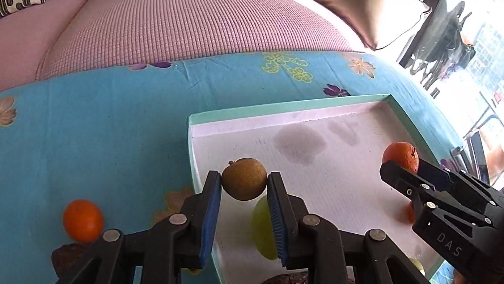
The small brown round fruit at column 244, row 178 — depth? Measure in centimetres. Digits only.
11.4
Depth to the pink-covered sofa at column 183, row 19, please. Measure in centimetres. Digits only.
36.5
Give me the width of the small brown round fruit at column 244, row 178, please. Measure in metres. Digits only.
0.025
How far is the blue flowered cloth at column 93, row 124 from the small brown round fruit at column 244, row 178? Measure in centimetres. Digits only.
18.1
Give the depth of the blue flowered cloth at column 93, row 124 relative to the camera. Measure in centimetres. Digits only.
19.7
